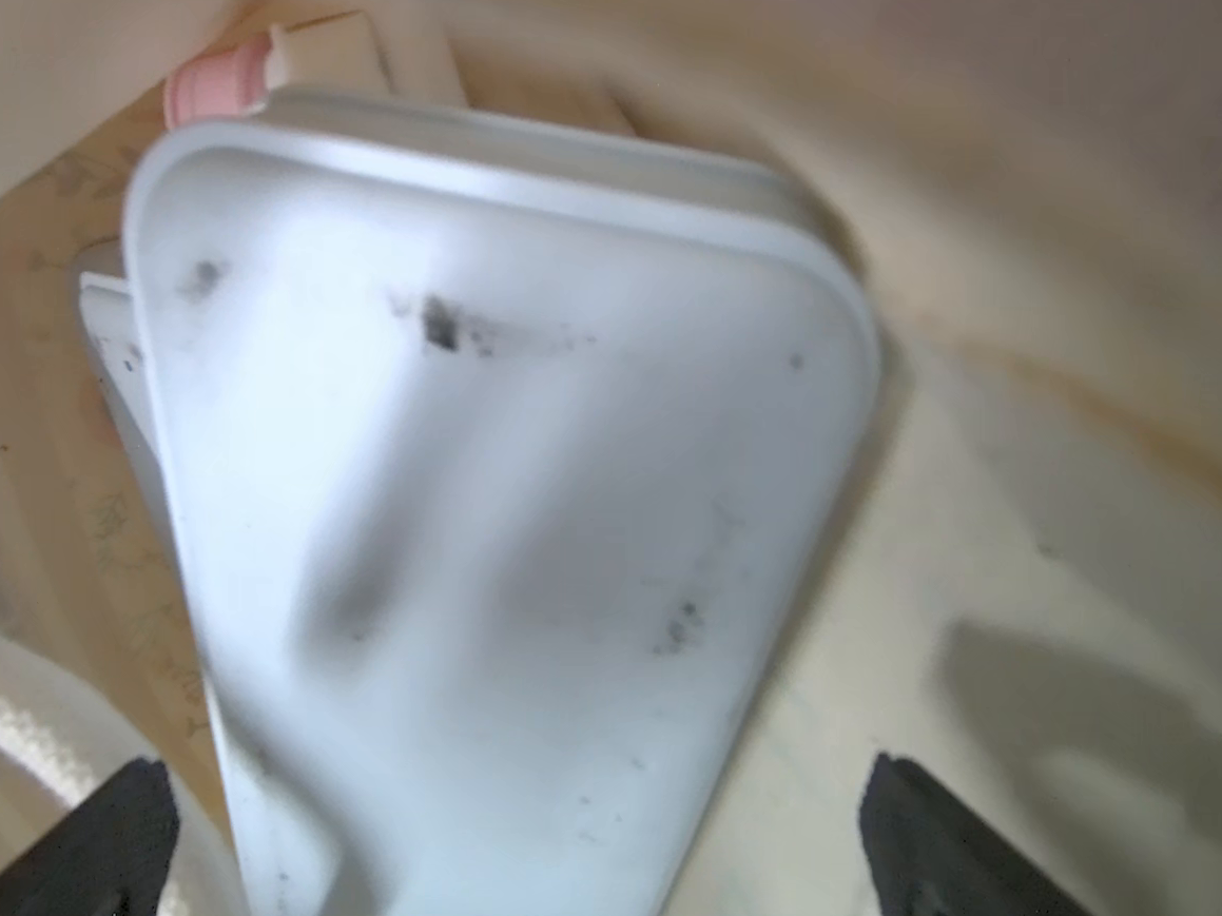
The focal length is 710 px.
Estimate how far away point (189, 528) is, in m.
0.11
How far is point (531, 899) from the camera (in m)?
0.14
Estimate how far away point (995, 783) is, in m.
0.10
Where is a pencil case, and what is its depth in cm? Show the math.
Location: (502, 532)
Opposite edges: (150, 440), (773, 658)
Apparent size = sqrt((773 - 150)^2 + (658 - 440)^2) = 660 px
Physical size ≈ 9.4 cm
Distance from the camera = focal length * physical size / apparent size = 710 * 9.4 / 660 = 10.1 cm
